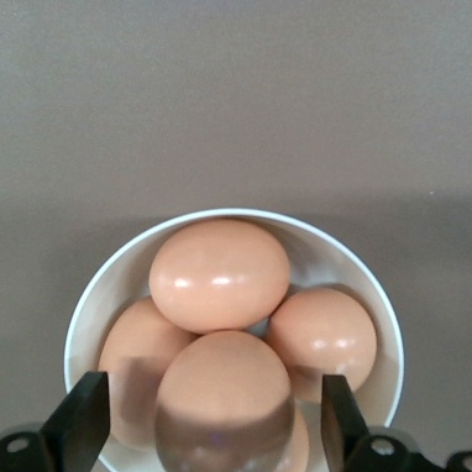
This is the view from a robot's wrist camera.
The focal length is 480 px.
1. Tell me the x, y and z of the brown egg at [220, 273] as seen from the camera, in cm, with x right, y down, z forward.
(-1.0, 1.8, 16.1)
